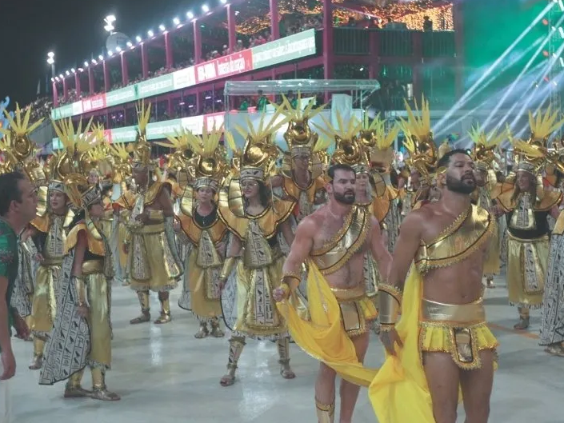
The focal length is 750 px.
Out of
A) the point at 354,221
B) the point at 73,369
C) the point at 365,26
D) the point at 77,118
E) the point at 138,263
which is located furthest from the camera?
the point at 77,118

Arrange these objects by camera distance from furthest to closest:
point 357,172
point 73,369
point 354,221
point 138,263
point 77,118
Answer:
point 77,118 → point 138,263 → point 357,172 → point 73,369 → point 354,221

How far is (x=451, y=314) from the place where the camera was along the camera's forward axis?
4.09 meters

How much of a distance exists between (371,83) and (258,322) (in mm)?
13060

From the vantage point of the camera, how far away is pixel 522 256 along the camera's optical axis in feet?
29.1

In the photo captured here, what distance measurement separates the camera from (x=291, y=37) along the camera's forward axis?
2647cm

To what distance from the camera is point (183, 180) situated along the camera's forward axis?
1088 cm

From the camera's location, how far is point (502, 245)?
1209 centimetres

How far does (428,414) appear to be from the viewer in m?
4.03

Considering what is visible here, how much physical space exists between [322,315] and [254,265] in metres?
1.81

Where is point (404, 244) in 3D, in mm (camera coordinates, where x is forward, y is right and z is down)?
(4173, 678, 182)

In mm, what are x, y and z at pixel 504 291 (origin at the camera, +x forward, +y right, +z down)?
(11697, 3442, 1239)

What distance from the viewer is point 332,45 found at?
25498 mm

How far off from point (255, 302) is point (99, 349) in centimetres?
143

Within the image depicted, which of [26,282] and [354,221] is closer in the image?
[354,221]

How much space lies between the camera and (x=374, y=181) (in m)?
9.52

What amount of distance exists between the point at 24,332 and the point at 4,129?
5.13m

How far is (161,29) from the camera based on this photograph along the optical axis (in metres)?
41.1

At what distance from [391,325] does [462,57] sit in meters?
25.4

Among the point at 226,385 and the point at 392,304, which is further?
the point at 226,385

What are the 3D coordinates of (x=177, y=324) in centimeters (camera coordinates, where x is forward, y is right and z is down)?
(995, -139, 150)

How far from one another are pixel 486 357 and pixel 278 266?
3125mm

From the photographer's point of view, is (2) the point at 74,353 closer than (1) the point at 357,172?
Yes
